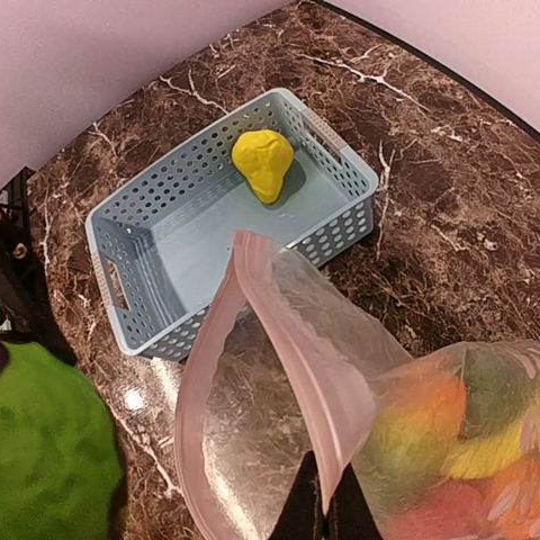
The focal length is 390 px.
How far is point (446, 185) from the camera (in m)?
0.43
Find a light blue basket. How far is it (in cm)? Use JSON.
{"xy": [133, 214], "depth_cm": 44.7}
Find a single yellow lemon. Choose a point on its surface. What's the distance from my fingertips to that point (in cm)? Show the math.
Where the fingertips would meet: at (326, 466), depth ≈ 9.4 cm
Single yellow lemon: at (262, 163), depth ≈ 42.7 cm
Forward = object depth - fingertip depth = 42.7 - 9.4 = 33.3 cm
Right of the fingertips ≈ -7.1 cm
Down from the fingertips ≈ -17.5 cm
Total distance = √(forward² + right² + down²) = √(33.3² + (-7.1)² + (-17.5)²) = 38.3 cm
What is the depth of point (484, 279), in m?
0.38
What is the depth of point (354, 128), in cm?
49.3
